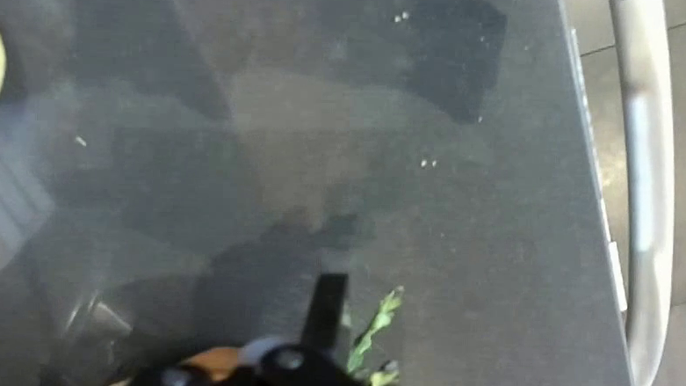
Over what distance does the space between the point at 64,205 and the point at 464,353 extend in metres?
0.19

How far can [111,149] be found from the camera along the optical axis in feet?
0.89

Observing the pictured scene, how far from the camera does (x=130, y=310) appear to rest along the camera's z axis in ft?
1.02

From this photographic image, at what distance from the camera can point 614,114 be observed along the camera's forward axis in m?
1.10

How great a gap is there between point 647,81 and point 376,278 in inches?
5.47

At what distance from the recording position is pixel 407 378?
1.040ft

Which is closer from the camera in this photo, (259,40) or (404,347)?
(259,40)

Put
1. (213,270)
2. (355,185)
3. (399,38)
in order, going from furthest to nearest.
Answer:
1. (213,270)
2. (355,185)
3. (399,38)

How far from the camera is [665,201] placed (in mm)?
261

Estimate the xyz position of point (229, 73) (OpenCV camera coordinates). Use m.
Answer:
(-0.042, -0.045, 0.252)

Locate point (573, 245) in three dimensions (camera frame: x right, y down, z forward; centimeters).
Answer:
(10.1, 2.3, 27.2)

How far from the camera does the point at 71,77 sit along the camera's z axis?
259 mm

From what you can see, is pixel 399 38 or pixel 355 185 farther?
pixel 355 185

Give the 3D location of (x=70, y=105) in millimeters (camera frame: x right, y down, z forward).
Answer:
(-104, -33, 264)

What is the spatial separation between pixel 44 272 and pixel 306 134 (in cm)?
14.1

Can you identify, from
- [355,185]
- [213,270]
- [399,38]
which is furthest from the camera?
[213,270]

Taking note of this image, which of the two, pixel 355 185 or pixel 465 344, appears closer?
pixel 355 185

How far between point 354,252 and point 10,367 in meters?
0.19

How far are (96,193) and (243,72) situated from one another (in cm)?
8.6

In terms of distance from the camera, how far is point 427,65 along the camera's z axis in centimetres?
24.2

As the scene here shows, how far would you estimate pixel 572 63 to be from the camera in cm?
23.6

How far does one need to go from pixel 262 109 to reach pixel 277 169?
26 millimetres

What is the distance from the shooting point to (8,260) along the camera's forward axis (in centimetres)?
30.3
